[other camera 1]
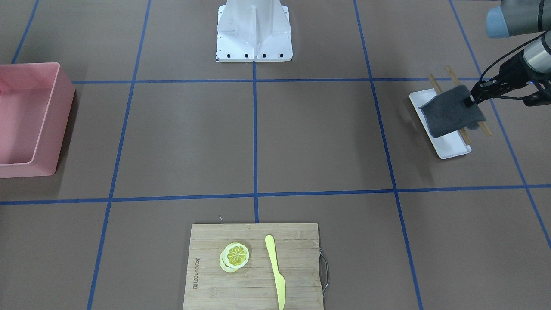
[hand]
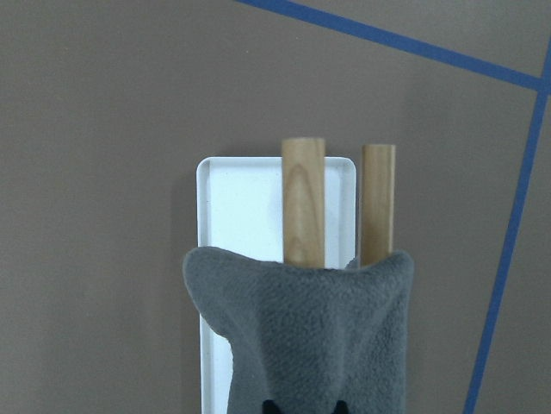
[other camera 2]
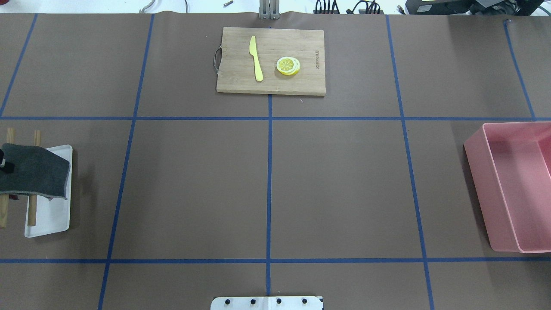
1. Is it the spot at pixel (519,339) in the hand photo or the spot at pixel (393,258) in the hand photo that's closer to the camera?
spot at pixel (393,258) in the hand photo
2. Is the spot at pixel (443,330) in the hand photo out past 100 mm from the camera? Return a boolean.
True
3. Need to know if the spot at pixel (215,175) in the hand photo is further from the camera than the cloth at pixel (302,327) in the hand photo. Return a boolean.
True
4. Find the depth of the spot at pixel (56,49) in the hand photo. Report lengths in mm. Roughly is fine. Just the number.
245
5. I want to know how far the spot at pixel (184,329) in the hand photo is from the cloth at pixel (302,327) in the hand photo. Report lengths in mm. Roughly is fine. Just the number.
179
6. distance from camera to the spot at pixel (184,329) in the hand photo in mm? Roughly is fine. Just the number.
277
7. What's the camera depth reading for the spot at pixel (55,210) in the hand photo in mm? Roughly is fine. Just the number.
254
